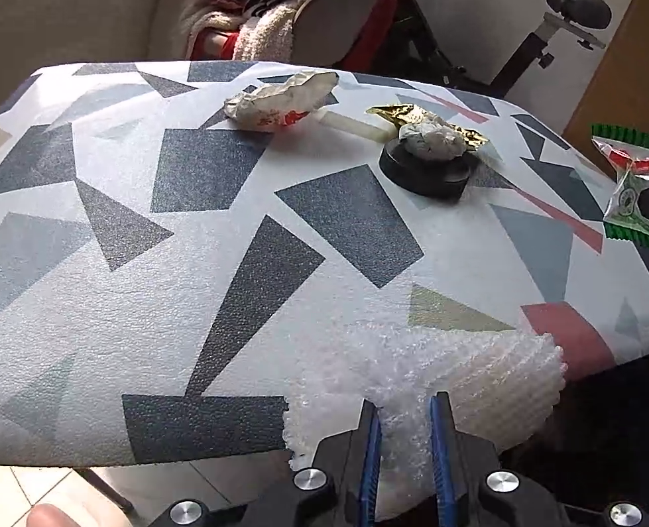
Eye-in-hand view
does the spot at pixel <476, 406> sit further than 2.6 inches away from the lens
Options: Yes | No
Yes
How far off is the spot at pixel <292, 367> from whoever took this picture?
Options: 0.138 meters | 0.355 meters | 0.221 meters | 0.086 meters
0.221 meters
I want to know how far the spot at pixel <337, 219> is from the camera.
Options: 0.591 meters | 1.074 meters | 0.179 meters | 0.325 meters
0.325 meters
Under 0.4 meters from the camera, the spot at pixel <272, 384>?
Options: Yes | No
Yes
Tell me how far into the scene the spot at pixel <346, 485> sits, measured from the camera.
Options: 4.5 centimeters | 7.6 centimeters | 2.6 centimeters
7.6 centimeters
